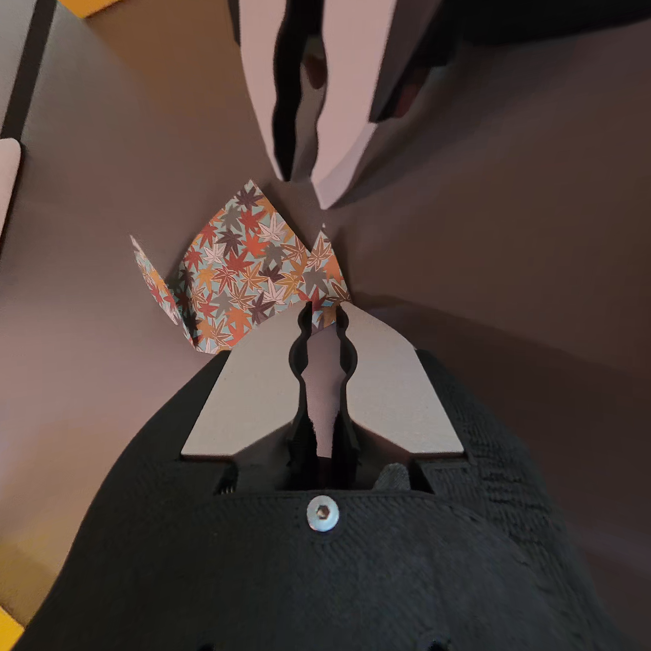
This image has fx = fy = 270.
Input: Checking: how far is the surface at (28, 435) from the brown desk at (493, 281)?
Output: Best guess: 14.3 inches.
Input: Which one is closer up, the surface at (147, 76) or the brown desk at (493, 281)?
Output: That would be the brown desk at (493, 281).
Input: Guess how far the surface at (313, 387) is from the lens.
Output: Roughly 5.9 inches from the viewpoint.
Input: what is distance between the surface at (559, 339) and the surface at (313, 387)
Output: They're about 4.5 inches apart.
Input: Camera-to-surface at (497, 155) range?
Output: Roughly 5.1 inches.
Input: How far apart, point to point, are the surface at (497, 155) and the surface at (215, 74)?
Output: I'd say 8.1 inches.
